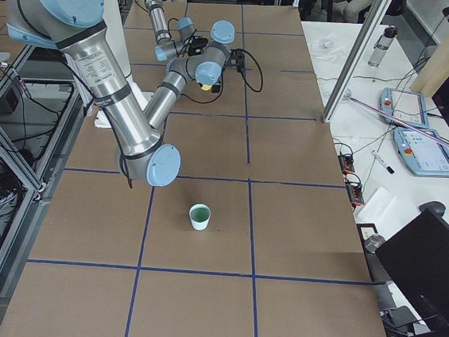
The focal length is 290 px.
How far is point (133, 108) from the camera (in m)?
0.715
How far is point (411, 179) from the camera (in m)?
1.373
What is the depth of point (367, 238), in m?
1.093
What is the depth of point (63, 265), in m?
1.027
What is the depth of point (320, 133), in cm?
139.8
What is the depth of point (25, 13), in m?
0.597
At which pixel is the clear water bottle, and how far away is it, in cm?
(381, 46), 182.5 cm
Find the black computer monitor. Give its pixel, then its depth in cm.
(421, 249), 80.6 cm
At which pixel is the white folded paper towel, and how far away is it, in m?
(381, 201), 1.281 m
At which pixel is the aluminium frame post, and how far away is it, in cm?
(375, 12), 101.8 cm
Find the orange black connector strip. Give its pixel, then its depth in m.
(355, 191), 1.284 m
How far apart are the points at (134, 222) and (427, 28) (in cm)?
417.5
